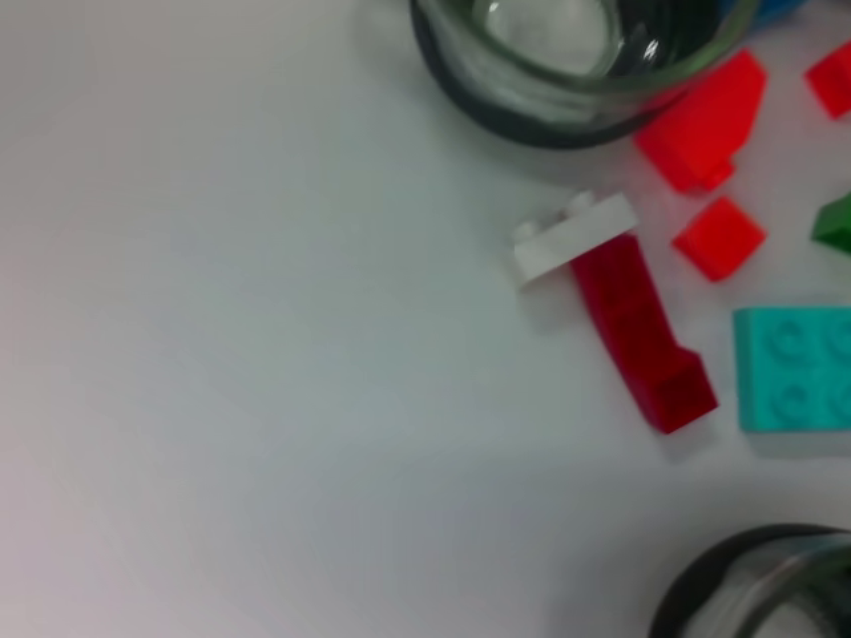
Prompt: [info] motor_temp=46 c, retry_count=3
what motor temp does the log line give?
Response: it gives a motor temp of 46 c.

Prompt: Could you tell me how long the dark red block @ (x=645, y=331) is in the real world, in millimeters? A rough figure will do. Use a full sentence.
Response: Along its longest axis, the dark red block @ (x=645, y=331) measures 49mm.

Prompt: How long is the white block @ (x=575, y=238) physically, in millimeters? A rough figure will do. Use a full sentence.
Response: Lengthwise, the white block @ (x=575, y=238) comes in at around 33mm.

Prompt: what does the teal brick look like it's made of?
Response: it looks like plastic.

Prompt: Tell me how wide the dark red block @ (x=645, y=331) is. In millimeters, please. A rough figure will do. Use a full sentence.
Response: The width across the dark red block @ (x=645, y=331) works out to 16mm.

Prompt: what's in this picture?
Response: a pale surface with some toy bricks in red, white, teal and green on the right, plus two round, clear, dark-edged objects partly in view.

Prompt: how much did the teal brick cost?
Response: can't tell from a photo

